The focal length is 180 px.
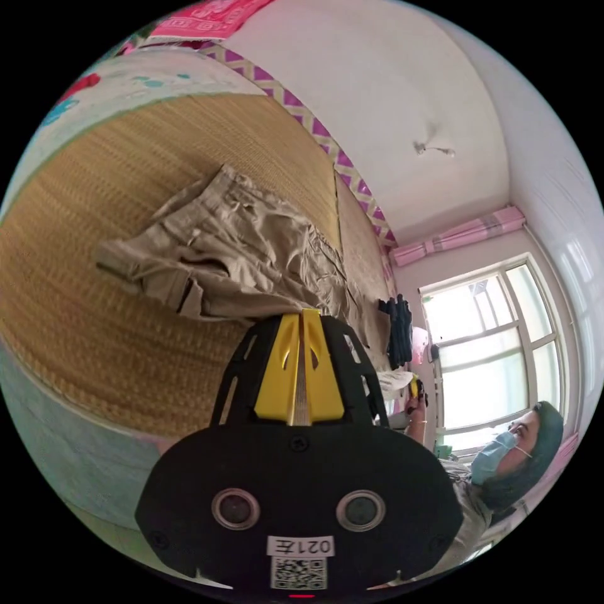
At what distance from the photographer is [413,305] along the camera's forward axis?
99.32 inches

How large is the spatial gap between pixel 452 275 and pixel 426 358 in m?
1.380

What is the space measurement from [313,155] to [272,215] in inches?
51.10

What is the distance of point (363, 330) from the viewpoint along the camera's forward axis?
35.98 inches

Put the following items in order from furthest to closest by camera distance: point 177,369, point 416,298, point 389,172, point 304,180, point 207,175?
point 416,298
point 389,172
point 304,180
point 207,175
point 177,369

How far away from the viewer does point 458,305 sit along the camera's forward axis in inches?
86.02

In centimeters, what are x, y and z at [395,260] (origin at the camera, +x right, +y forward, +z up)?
(161.9, 287.6, 84.3)

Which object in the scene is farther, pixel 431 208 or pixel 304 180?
pixel 431 208

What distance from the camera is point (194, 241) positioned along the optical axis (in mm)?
282

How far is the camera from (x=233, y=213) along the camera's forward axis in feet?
1.203

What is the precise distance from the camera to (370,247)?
1818 mm

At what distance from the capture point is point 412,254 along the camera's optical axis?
2596mm

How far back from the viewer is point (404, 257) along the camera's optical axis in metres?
2.687

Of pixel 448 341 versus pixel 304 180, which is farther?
pixel 448 341

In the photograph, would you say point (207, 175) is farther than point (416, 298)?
No

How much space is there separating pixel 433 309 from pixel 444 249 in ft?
3.339

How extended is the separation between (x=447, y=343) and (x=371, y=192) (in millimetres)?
2454

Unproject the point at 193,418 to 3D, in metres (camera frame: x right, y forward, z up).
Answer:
(-0.196, 0.240, -0.195)

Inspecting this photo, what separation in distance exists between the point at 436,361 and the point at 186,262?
284.0cm

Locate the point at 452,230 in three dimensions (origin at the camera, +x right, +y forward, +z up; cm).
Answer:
(240.5, 211.9, 125.4)

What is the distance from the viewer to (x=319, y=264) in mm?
633

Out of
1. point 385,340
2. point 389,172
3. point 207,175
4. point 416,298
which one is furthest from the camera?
point 416,298

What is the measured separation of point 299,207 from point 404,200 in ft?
7.848
